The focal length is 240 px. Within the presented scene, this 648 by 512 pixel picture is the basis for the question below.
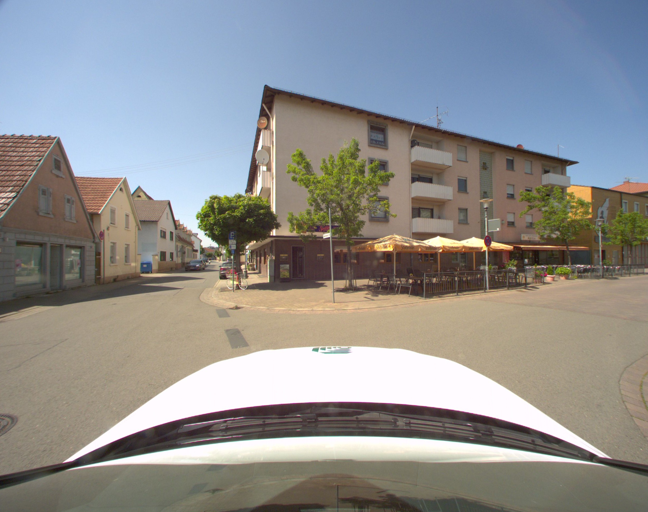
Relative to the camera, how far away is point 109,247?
17005 millimetres

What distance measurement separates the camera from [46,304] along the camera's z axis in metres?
9.16

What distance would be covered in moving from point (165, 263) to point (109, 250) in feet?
49.0

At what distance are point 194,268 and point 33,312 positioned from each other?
25.3 meters

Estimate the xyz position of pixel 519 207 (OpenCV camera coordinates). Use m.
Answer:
(19.28, -4.75, 24.55)

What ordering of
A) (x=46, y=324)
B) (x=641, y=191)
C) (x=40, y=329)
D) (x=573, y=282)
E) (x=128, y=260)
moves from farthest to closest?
(x=641, y=191)
(x=128, y=260)
(x=573, y=282)
(x=46, y=324)
(x=40, y=329)

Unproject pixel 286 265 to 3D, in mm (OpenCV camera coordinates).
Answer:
(-2687, 700, 15465)

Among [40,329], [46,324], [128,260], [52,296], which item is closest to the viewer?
[40,329]

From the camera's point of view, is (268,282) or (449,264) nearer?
(268,282)

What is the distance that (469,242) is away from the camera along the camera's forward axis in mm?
14050

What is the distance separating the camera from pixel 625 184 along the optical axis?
42739 mm

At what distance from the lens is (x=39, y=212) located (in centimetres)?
1086

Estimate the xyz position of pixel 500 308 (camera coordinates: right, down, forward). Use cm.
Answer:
(541, 167, 760)

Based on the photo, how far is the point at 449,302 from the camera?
29.5ft

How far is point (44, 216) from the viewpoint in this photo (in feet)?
36.7

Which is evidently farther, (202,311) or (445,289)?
(445,289)

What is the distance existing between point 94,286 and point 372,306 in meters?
16.9

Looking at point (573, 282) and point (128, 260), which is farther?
point (128, 260)

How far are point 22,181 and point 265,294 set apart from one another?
1111cm

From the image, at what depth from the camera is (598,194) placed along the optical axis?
29933mm

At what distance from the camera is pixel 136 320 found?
647 centimetres

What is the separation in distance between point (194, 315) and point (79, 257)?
12584 millimetres

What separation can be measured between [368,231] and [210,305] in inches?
485
